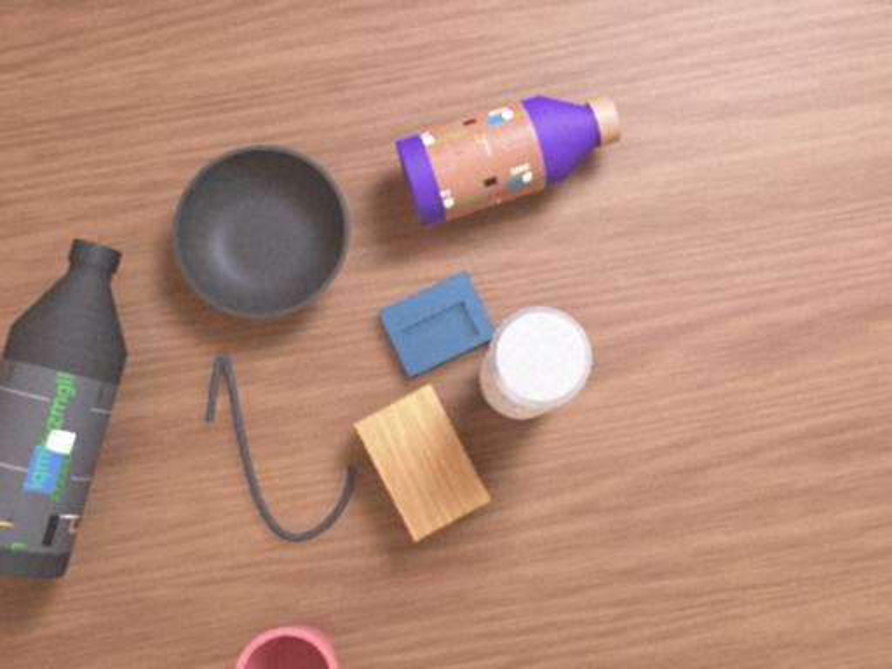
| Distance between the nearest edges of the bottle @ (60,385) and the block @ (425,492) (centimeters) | 14.7 cm |
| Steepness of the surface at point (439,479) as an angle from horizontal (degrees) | 0 deg |
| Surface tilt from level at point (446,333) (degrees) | 0 deg |
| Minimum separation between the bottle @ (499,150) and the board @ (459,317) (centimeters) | 3.5 cm |
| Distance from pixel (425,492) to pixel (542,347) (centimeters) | 14.1 cm |
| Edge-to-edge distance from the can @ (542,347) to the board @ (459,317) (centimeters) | 0.3 cm |
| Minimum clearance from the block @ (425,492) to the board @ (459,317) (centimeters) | 1.1 cm |
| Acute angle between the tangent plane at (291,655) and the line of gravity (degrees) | 90 deg |
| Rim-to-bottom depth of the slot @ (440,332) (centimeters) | 0.4 cm |
